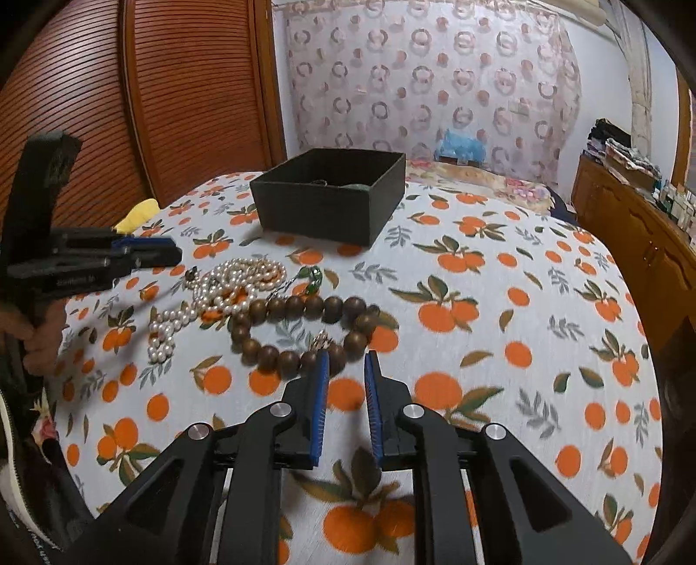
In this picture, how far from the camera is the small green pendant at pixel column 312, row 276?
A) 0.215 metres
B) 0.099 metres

A

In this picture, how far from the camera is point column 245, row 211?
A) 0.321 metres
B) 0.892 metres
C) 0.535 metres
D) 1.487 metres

A

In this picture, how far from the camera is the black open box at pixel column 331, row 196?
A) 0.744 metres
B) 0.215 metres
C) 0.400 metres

B

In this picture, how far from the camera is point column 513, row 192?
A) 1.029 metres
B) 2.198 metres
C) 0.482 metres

A

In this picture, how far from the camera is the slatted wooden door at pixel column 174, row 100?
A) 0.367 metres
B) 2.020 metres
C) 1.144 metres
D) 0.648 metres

D

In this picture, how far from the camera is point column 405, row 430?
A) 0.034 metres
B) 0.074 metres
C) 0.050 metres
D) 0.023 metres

B

